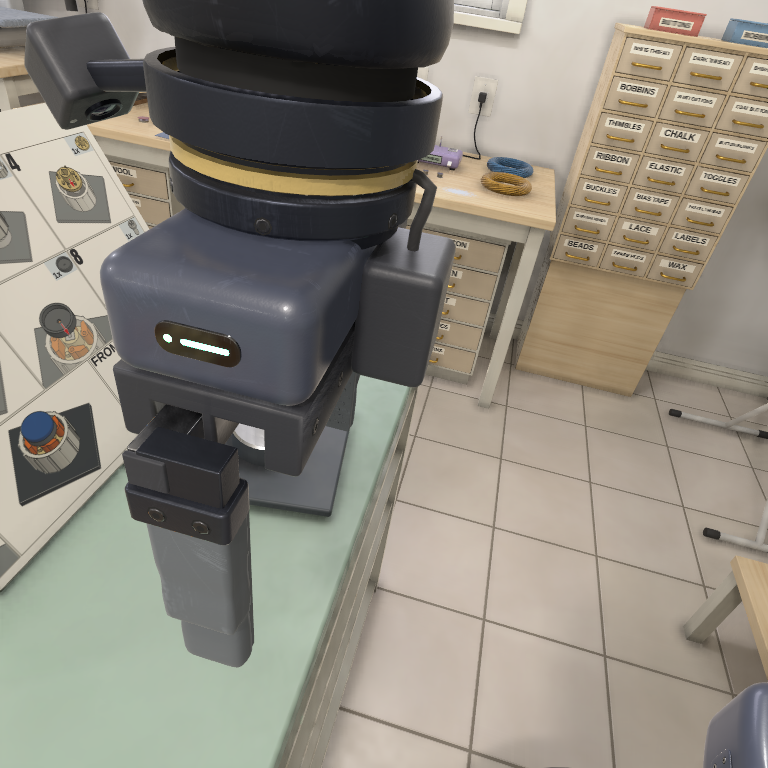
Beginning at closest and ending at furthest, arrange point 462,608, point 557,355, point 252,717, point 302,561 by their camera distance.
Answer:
point 252,717, point 302,561, point 462,608, point 557,355

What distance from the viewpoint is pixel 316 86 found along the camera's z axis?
108 mm

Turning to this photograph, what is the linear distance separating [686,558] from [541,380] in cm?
88.6

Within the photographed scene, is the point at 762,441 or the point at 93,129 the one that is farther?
the point at 762,441

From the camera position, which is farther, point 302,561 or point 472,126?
point 472,126

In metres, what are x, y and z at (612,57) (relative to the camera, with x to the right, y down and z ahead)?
(0.716, -1.024, 1.694)

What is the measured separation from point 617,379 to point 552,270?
560mm

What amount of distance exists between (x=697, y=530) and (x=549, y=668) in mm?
761

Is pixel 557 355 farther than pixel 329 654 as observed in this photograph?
Yes

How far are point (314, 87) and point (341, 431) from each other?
47.6cm

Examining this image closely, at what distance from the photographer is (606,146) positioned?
174.1 centimetres

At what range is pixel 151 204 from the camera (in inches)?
80.12

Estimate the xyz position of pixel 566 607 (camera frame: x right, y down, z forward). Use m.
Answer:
(0.488, 0.598, 1.445)

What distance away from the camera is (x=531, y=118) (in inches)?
79.23

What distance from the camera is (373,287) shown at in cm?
14.0

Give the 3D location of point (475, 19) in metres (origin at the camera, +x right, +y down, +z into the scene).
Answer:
(0.312, -1.242, 1.841)

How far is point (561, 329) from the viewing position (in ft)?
7.119

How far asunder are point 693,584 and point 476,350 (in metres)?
1.017

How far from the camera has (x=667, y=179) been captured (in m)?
1.749

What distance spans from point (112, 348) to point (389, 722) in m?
1.042

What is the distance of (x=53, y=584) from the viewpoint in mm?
412

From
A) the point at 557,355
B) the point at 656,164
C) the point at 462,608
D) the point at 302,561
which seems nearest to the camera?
the point at 302,561

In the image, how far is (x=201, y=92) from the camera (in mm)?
105
